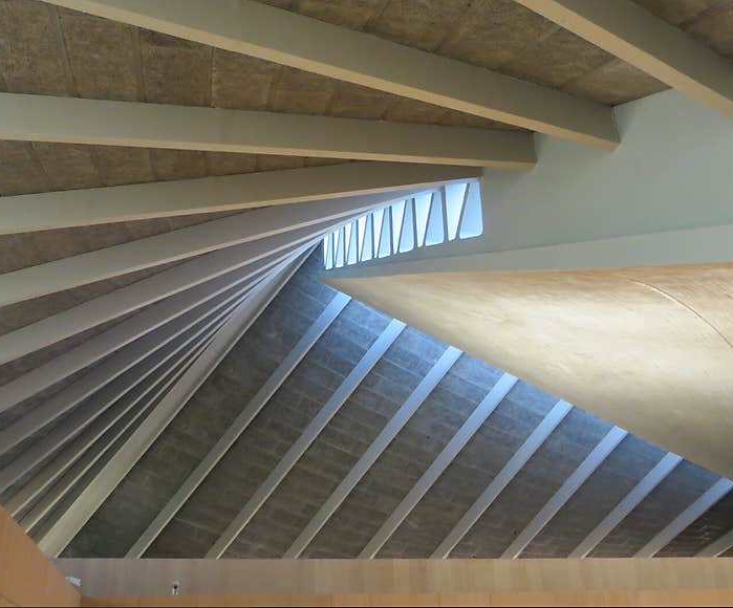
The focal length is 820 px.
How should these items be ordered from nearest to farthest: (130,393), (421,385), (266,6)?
(266,6) < (130,393) < (421,385)

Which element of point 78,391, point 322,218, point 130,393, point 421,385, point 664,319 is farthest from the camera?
point 421,385

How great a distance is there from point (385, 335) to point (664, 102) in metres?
12.6

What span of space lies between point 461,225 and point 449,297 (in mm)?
1443

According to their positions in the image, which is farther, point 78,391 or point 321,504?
point 321,504

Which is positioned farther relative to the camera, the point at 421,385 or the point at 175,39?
the point at 421,385

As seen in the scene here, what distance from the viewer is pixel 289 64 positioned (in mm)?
5250

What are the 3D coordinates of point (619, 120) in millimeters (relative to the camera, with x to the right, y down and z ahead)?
(2113, -1539, 6811)

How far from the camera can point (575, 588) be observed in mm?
14192

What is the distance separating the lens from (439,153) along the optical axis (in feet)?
23.9

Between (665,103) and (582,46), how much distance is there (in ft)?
3.16

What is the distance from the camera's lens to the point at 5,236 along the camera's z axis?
8.37 metres

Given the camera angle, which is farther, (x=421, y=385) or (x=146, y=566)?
(x=421, y=385)

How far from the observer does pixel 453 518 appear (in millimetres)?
22153

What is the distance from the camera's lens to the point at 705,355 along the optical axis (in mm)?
9284

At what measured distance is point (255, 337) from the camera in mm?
17586

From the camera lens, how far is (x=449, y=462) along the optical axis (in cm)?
2048

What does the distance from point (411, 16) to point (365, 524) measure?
58.5ft

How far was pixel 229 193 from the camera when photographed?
26.1 feet

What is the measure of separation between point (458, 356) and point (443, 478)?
3.71 m

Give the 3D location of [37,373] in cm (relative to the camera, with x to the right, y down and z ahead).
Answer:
(-449, 95, 1113)

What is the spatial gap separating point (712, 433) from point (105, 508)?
41.9ft

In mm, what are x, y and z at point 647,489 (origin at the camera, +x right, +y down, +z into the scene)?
(7350, 4840, 21377)
